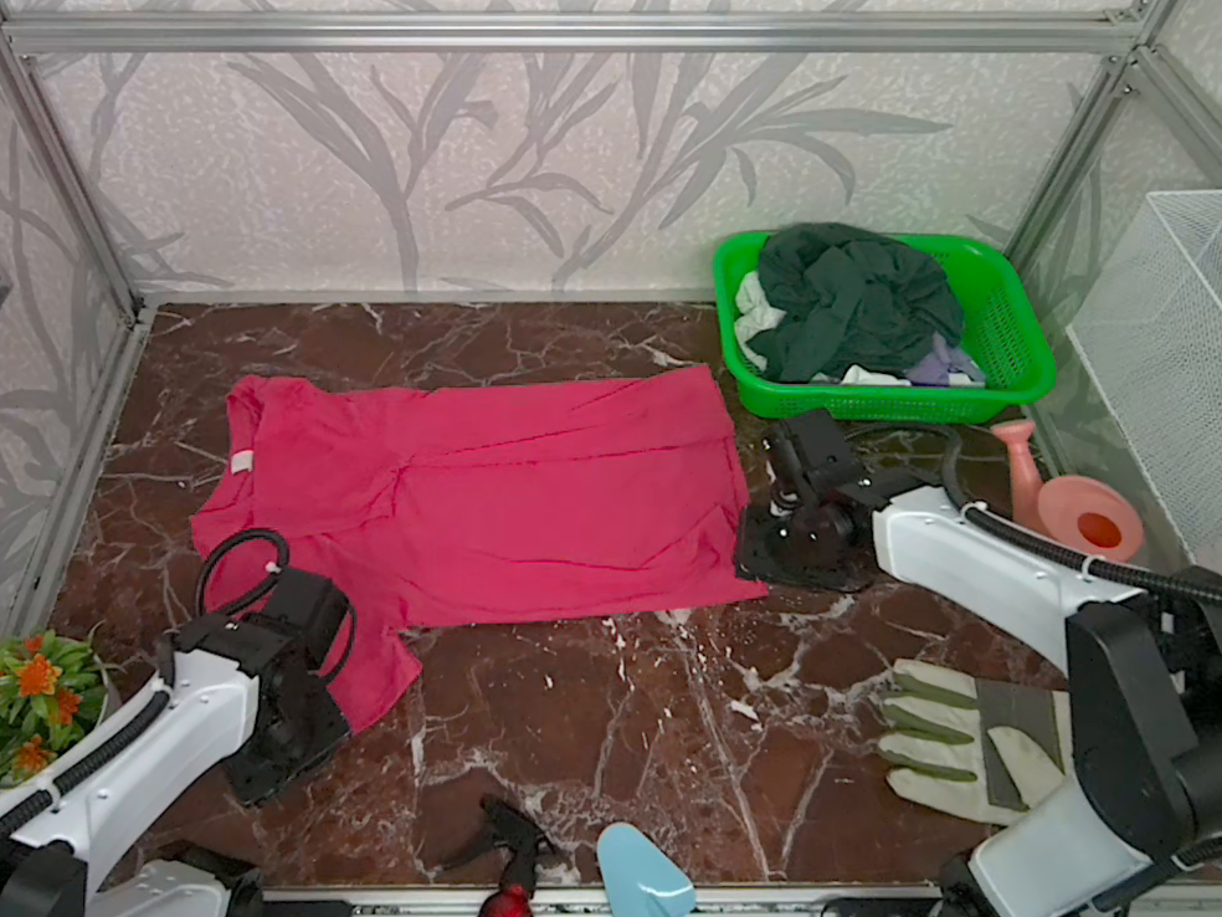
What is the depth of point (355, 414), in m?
1.089
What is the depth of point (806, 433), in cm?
75.6
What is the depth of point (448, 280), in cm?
126.4
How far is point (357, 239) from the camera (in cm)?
120.9
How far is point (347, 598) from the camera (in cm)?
75.8
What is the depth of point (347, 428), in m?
1.086
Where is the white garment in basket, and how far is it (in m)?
(756, 314), 1.186 m
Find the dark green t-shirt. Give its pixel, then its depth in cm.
(850, 296), 106.5 cm
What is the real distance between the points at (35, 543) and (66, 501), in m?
0.059
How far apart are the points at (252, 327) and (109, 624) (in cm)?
42.9
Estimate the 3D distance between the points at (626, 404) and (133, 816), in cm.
73.2
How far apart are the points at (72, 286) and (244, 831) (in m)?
0.705
